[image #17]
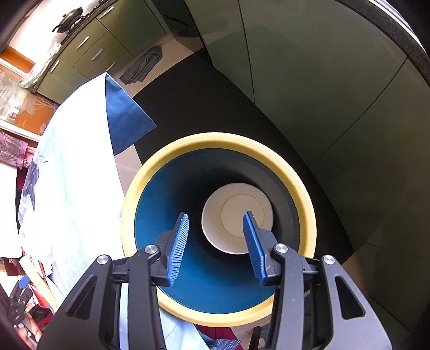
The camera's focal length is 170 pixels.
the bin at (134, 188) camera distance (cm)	19
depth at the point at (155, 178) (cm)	20
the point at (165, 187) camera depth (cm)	23
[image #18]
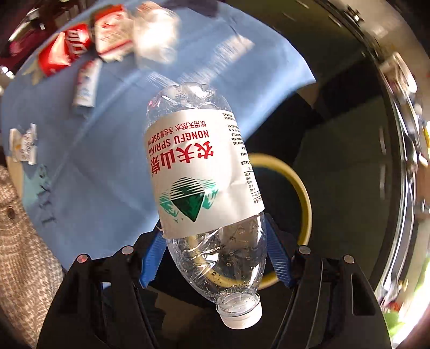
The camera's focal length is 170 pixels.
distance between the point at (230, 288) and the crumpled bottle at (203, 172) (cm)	7
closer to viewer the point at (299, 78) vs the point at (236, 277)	point at (236, 277)
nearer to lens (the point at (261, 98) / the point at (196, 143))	point at (196, 143)
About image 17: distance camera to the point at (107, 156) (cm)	23
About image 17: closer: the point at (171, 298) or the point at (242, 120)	point at (171, 298)
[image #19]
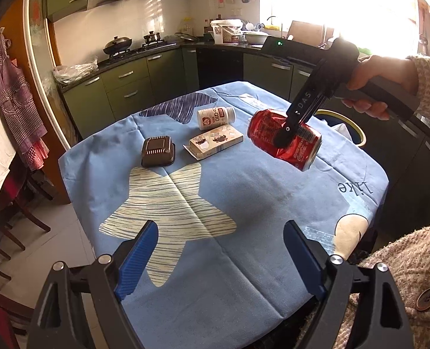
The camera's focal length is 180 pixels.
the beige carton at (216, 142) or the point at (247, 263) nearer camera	point at (247, 263)
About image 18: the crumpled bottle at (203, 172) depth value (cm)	8
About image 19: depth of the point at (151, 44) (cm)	150
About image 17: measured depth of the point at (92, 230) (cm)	16
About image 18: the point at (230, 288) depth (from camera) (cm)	8
